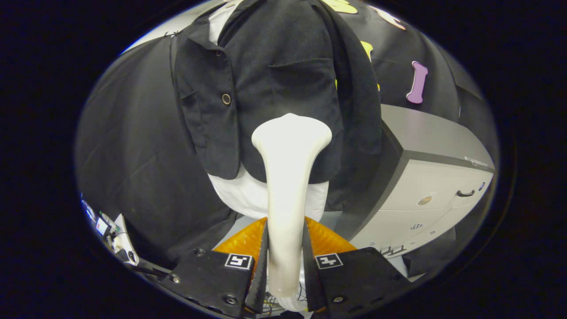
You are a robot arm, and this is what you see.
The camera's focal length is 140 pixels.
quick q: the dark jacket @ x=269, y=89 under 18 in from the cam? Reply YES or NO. YES
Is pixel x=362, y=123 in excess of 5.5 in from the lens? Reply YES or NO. YES
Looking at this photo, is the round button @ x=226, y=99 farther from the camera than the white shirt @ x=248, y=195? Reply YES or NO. NO
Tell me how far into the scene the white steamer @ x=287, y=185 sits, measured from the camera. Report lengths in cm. 12.7
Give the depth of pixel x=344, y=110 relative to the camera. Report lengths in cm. 22.9
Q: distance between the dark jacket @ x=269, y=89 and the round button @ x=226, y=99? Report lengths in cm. 8.5
